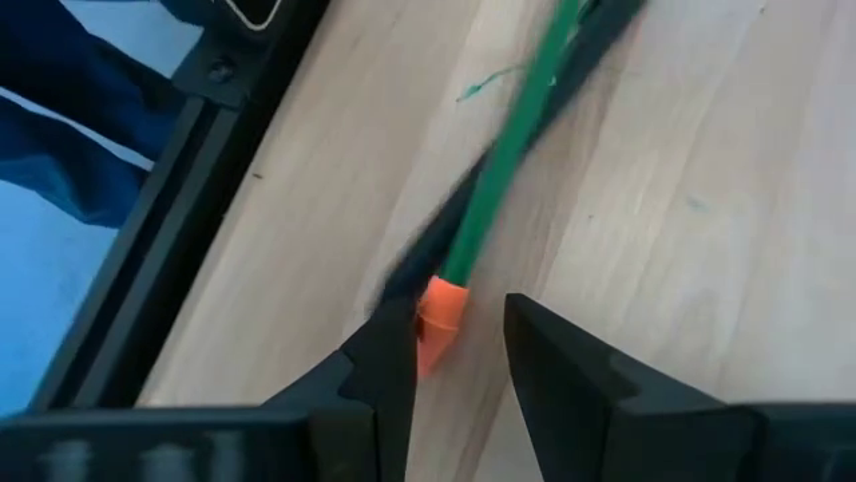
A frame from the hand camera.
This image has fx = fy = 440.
If a horizontal line sweeps up the photo from its bottom edge, which would it touch first, the black pen located at (442,228) or the green pencil located at (515,134)?
the black pen
Cutting away the image from the bottom up, is the green pencil located at (515,134) gone before the black pen located at (442,228)?
no
